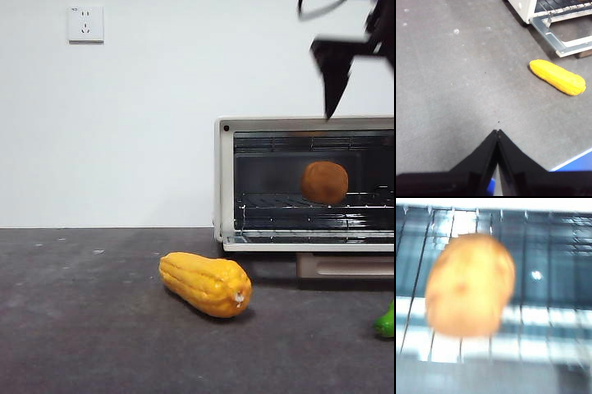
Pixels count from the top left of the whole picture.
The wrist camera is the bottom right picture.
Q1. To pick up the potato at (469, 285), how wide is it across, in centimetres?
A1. 6.3cm.

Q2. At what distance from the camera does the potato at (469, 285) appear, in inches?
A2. 8.1in.

